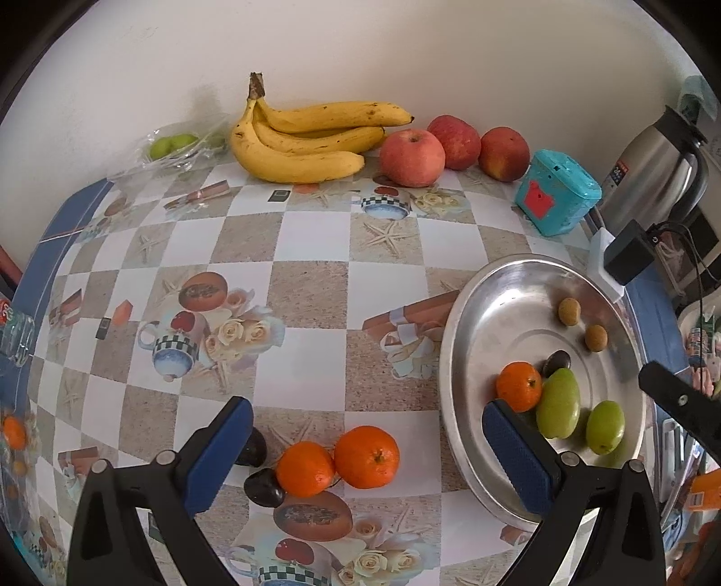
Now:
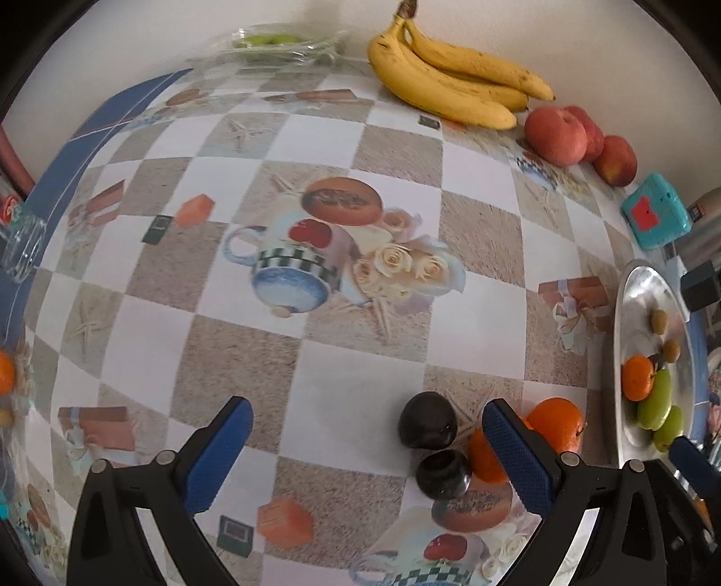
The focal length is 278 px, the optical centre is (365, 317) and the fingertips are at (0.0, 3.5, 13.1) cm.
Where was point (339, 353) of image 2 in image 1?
[199, 402]
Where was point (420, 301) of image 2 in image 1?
[248, 359]
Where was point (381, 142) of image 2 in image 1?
[233, 232]
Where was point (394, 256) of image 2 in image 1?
[231, 329]
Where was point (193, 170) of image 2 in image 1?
[120, 281]
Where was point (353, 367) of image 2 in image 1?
[207, 411]
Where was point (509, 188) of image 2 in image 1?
[344, 235]
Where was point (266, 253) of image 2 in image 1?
[159, 340]
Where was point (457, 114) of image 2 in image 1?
[303, 178]
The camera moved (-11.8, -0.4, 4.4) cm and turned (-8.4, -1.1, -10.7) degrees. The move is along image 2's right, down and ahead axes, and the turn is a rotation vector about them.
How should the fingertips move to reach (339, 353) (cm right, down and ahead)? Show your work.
In image 1: (199, 402)
Lens distortion: too large to triangulate
Estimated depth ≈ 14.2 cm
Right of the camera = (x - centre x) · depth / focal length = (339 - 365) · 14.2 / 278 = -1.3 cm
Down from the camera = (y - centre y) · depth / focal length = (353 - 317) · 14.2 / 278 = 1.8 cm
From the fingertips = (right, down, depth) - fingertips = (-1.3, 1.8, 14.2) - (0.0, 3.5, 13.1) = (-1.3, -1.7, 1.1) cm
Between the fingers? no
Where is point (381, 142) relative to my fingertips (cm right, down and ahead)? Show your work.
In image 1: (233, 232)
Lens distortion: too large to triangulate
Estimated depth ≈ 18.8 cm
Right of the camera ≈ 1.2 cm
Down from the camera ≈ -13.9 cm
From the fingertips = (right, down, depth) - fingertips = (1.2, -13.9, 18.8) - (0.0, 3.5, 13.1) = (1.2, -17.4, 5.7) cm
Between the fingers? no
